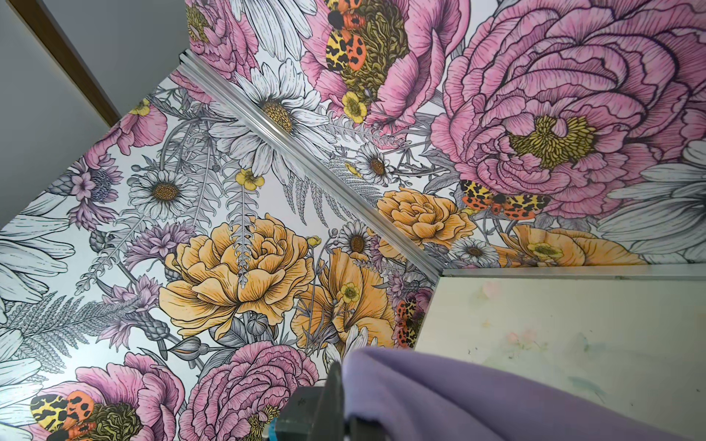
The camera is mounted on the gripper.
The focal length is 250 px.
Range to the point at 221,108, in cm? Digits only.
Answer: 65.2
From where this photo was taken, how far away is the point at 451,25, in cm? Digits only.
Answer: 32.2
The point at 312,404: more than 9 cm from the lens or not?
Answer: yes
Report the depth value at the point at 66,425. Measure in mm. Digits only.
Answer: 463
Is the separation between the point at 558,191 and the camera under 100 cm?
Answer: yes
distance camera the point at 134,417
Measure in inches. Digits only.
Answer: 19.9
